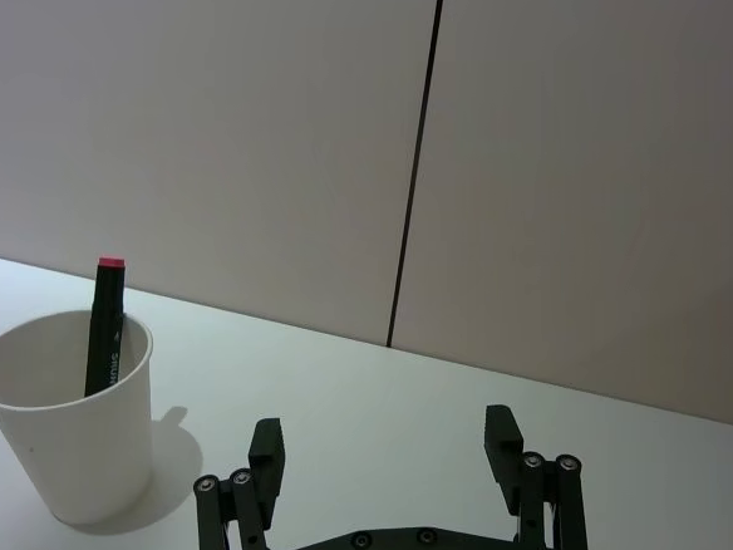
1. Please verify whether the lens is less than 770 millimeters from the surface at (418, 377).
Yes.
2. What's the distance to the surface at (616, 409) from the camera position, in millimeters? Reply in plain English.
The estimated depth of the surface at (616, 409) from the camera is 457 millimeters.
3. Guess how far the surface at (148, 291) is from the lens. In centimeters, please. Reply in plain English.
The surface at (148, 291) sits 54.3 centimeters from the camera.
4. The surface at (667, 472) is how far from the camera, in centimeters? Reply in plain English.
The surface at (667, 472) has a depth from the camera of 40.4 centimeters.
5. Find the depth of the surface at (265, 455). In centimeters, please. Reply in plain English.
In this image, the depth of the surface at (265, 455) is roughly 15.8 centimeters.
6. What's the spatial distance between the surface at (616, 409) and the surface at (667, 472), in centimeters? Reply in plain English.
The vector from the surface at (616, 409) to the surface at (667, 472) has a length of 6.8 centimeters.
